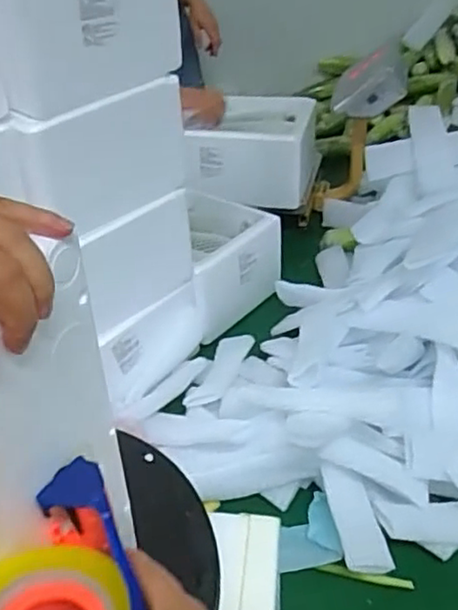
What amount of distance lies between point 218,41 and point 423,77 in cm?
65.2

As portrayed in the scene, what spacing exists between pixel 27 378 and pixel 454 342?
0.768 m

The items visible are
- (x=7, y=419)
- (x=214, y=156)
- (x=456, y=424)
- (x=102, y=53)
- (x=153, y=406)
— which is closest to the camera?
(x=7, y=419)

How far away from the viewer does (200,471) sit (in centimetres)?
93.1

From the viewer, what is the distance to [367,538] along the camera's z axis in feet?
2.824

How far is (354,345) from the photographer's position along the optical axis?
1.067 m

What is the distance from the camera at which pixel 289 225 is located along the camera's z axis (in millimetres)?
1619

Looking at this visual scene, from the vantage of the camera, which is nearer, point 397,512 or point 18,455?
point 18,455

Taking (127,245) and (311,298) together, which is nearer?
(127,245)

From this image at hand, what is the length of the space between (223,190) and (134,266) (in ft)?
1.822

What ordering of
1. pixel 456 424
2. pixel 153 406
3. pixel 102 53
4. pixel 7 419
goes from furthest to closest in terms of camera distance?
pixel 153 406, pixel 456 424, pixel 102 53, pixel 7 419

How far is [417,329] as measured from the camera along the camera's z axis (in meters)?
1.028

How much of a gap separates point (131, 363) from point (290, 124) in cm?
74.1

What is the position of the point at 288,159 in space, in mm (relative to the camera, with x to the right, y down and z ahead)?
(130, -321, 1418)

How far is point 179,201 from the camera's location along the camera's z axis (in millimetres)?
1048

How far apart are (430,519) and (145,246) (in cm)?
58.2

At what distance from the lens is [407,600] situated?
2.748ft

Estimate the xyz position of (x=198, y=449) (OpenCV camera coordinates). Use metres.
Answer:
(-0.045, 0.215, 0.949)

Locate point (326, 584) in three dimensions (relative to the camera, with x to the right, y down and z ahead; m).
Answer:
(0.129, 0.370, 0.854)

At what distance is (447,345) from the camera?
985mm

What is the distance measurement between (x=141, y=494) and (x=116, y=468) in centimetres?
15.2

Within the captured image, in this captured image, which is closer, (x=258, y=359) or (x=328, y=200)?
(x=258, y=359)

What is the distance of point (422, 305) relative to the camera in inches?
40.82
